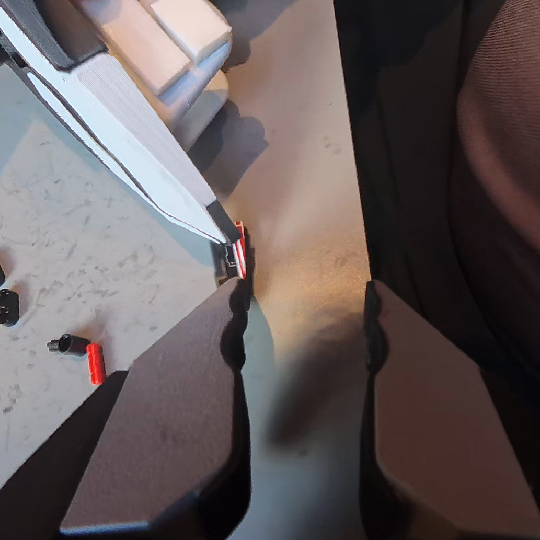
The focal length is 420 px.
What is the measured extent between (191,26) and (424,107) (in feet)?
0.566

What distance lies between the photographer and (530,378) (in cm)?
21.0

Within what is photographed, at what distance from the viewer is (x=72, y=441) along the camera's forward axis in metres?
0.077

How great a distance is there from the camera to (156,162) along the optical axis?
0.141 meters

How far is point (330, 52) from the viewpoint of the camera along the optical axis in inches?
7.75

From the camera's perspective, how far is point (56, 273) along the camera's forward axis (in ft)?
0.612

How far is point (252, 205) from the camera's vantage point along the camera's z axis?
0.178m

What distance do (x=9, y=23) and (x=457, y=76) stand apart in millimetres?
240

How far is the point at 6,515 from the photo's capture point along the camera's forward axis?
0.064 meters

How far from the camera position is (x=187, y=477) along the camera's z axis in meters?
0.068

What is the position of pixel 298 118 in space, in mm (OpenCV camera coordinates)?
(13, -63, 188)

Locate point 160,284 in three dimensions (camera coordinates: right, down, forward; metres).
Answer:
(-0.043, 0.007, 0.174)

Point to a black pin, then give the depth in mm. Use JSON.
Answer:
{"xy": [69, 346], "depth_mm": 162}
